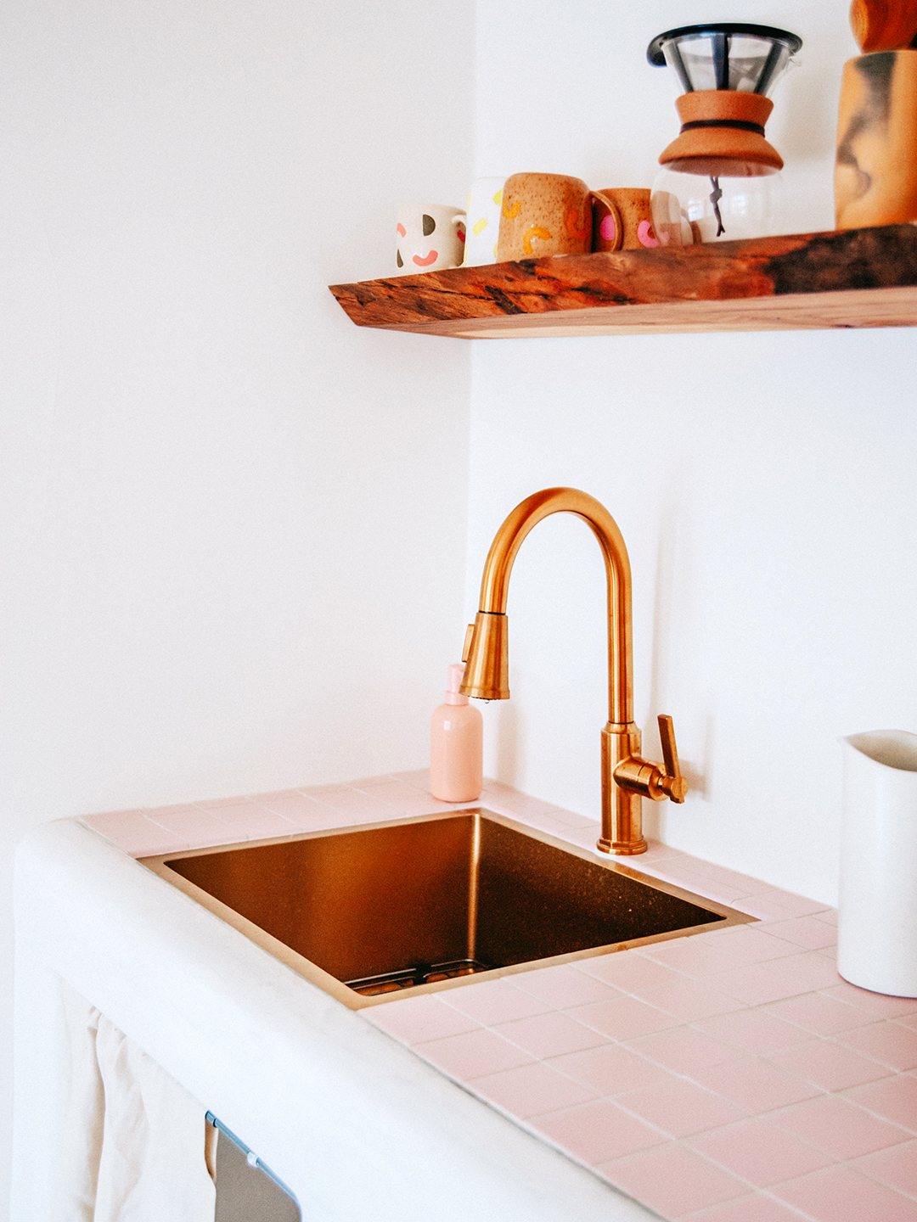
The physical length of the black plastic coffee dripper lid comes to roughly 0.13 m.
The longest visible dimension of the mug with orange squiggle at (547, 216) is 0.12 m.
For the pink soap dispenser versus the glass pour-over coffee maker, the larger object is the glass pour-over coffee maker.
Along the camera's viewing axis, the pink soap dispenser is 2.27 m out.
